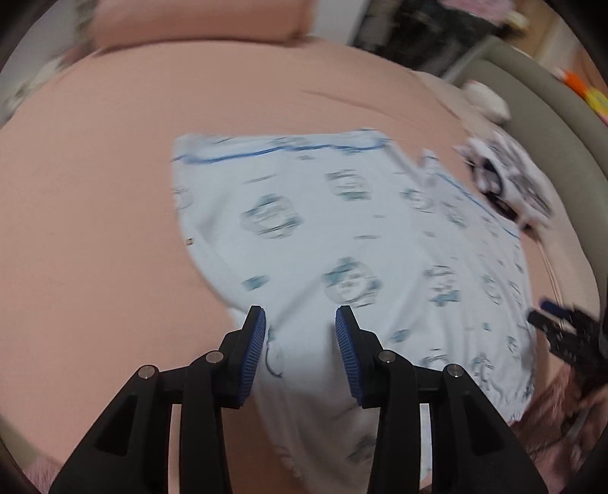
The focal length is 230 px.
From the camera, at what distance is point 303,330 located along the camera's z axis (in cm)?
13.7

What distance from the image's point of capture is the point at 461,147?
0.381 m

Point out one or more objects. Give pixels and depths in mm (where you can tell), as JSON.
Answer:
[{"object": "pink bed", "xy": [95, 227]}, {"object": "pink pillow", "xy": [198, 19]}, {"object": "pale blue printed garment", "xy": [342, 236], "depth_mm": 180}]

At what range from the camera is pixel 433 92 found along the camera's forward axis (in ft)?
2.252

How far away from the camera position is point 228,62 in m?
0.342

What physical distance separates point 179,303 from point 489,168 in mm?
498

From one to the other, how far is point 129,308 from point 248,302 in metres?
0.079

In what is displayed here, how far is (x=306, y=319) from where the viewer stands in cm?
14.1

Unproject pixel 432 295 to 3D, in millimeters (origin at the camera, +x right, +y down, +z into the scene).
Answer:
(113, 37, 171)

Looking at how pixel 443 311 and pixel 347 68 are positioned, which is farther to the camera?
pixel 347 68

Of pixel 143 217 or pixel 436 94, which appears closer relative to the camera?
pixel 143 217

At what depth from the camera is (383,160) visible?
0.255 m

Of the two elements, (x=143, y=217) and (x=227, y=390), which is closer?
(x=227, y=390)

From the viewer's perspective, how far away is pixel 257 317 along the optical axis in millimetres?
106

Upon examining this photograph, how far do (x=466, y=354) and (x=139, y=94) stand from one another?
51.1 cm

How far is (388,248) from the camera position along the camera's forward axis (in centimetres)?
18.6

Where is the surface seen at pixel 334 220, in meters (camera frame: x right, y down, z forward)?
(0.029, -0.026, 0.186)

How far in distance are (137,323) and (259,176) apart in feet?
0.485
